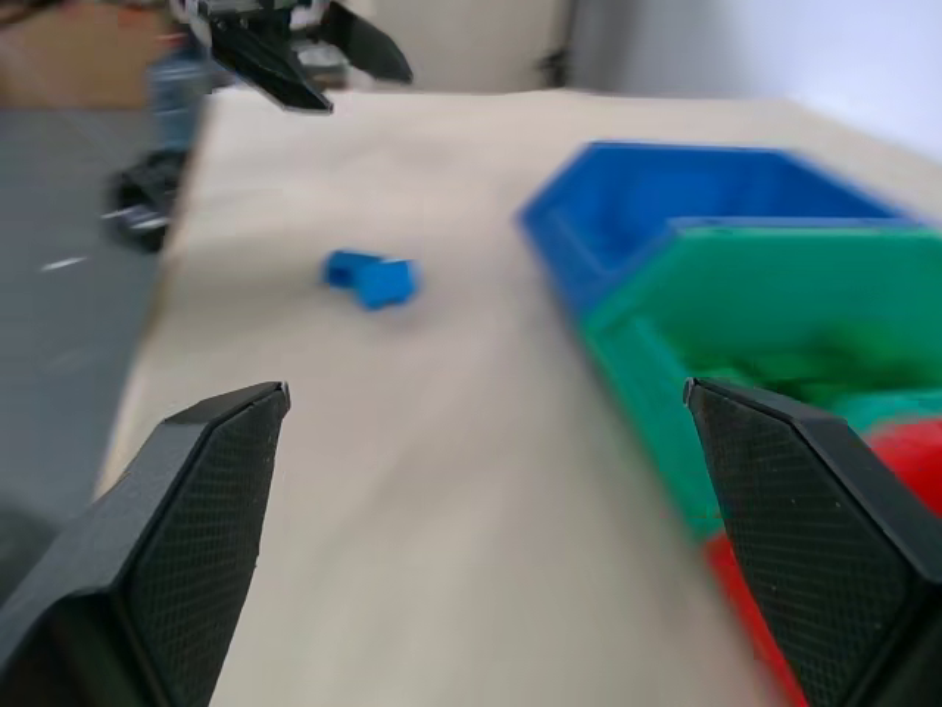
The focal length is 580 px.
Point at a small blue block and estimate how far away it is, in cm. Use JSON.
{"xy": [387, 283], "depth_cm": 31.1}
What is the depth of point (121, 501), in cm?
6.3
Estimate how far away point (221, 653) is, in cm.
7.3
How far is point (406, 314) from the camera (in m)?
0.32
